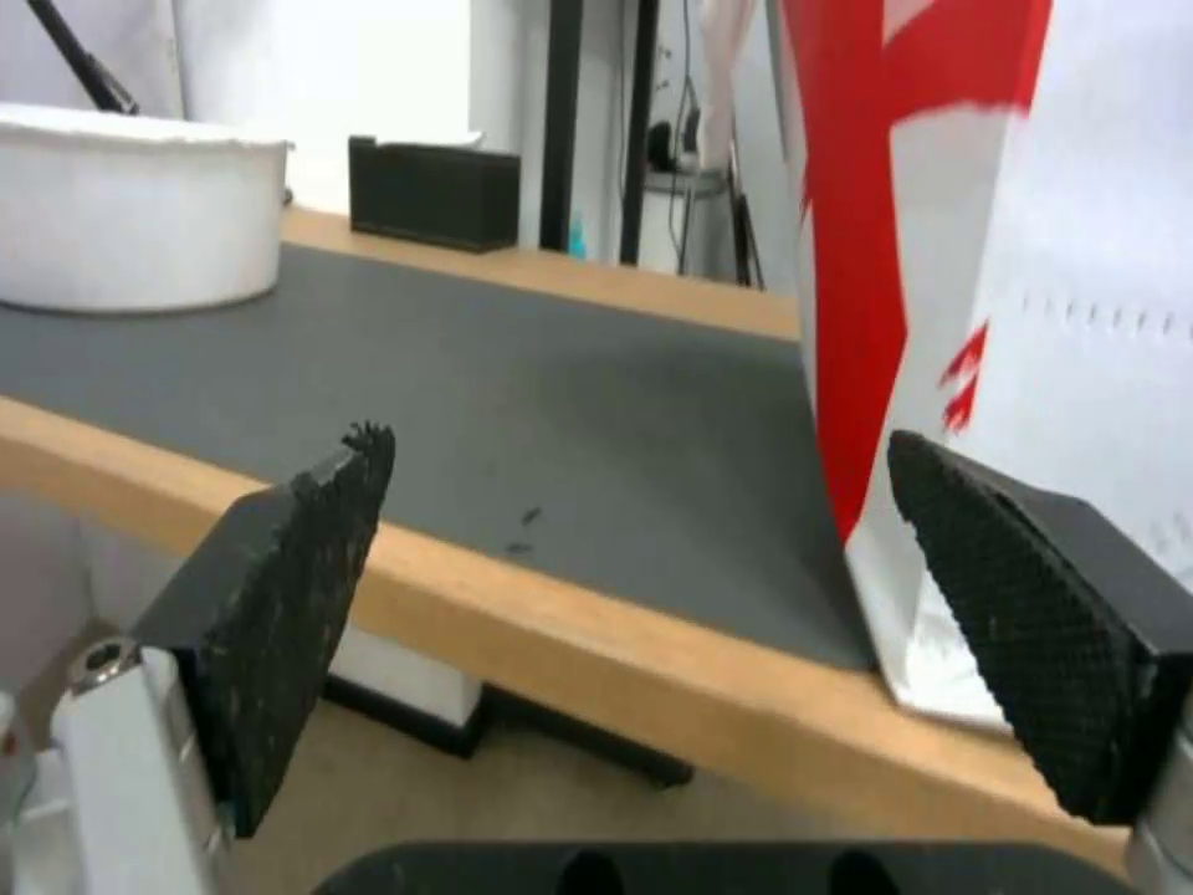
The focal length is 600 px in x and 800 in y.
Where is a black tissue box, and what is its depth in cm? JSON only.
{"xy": [429, 194], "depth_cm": 78.2}
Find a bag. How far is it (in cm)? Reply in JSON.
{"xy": [958, 147], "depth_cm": 16.0}
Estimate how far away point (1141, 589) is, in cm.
7.9
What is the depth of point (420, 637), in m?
0.222
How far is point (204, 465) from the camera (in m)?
0.278
